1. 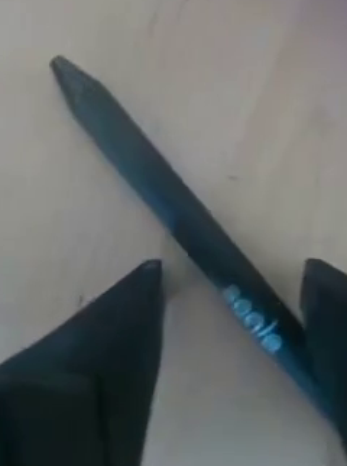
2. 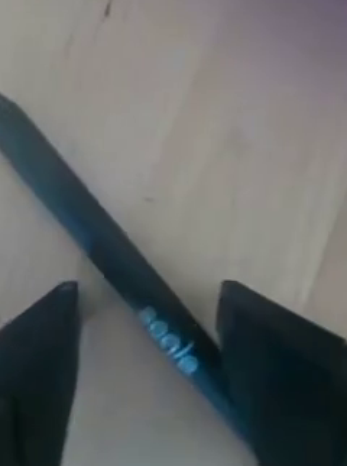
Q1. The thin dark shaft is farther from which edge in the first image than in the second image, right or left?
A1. left

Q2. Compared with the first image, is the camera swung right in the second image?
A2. yes

